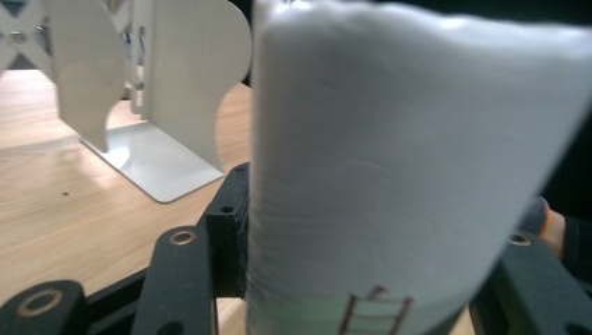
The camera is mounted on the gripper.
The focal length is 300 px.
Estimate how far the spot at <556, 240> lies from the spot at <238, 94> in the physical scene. 494mm
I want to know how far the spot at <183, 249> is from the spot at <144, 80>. 345mm
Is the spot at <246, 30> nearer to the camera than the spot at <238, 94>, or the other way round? the spot at <246, 30>
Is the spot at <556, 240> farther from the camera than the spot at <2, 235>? yes
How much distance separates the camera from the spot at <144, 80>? 353mm
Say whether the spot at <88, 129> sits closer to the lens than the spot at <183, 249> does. no
